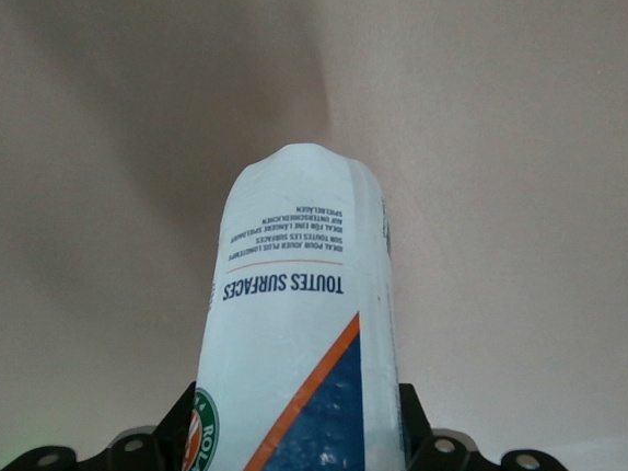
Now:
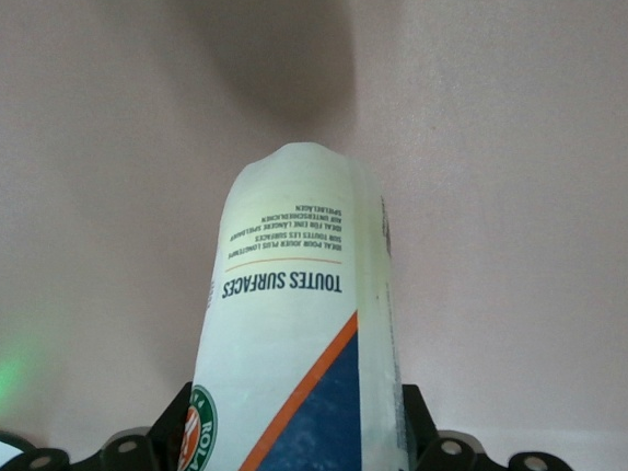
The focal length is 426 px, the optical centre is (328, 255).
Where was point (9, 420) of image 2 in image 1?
out of view
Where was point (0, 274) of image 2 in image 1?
[15, 384]
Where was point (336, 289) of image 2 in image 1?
moved
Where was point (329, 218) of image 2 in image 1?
moved
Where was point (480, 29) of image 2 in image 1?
[412, 118]
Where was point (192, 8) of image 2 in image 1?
[179, 135]
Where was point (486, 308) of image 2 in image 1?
[467, 341]
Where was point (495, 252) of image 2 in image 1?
[463, 290]
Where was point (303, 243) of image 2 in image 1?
moved
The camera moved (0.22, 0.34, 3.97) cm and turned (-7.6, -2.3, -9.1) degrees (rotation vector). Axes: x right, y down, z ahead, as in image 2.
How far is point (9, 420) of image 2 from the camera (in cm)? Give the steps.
Same point in image 1: out of view, so can't triangulate
Estimated depth: about 53.4 cm
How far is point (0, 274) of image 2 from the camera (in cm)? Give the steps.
Same point in image 1: (15, 384)
Lens distortion: small
With the camera's turn undone = (15, 384) rotated by (7.6, 2.3, 9.1) degrees = (36, 275)
Disparity in x = 36 - 0 = 36 px
Pixels from centre = 36 - 328 = -292 px
Depth = (focal length * move right - pixels from centre * move ahead) / disparity = (426 * 0.22 - (-292) * 3.97) / 36 = (93.72 - (-1159.24)) / 36 = 1252.96 / 36 = 34.8 cm
